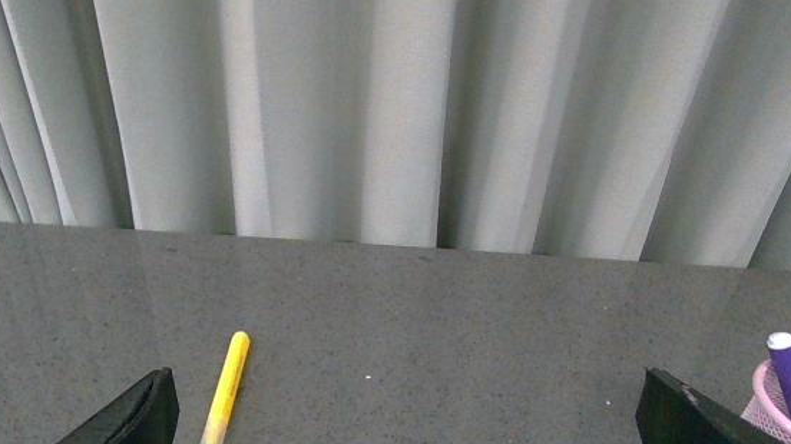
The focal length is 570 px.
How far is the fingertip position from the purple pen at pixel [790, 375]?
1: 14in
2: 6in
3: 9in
1
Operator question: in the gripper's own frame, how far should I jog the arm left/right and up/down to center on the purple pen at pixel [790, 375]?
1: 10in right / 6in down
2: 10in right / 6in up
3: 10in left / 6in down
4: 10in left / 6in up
1
